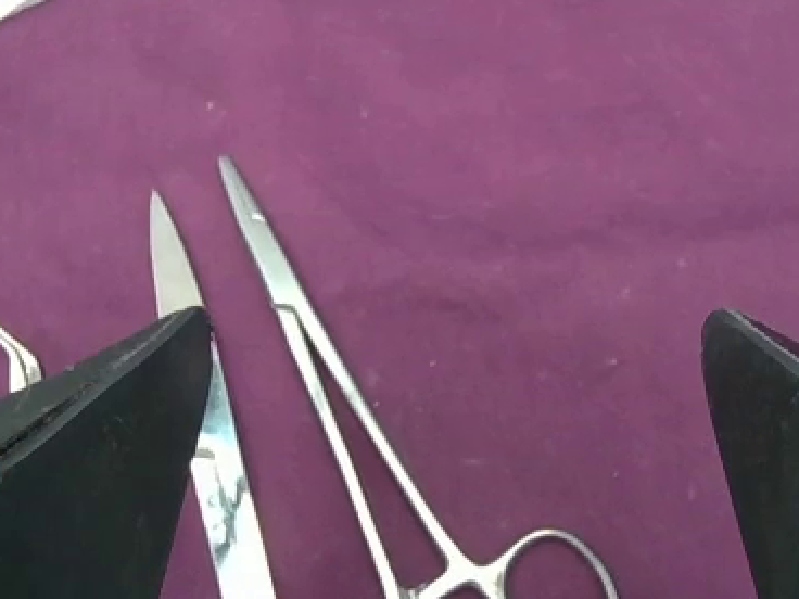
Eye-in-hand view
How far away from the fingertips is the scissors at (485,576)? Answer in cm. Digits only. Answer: 6.2
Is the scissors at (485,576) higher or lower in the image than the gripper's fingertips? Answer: lower
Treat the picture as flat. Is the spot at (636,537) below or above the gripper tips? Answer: below
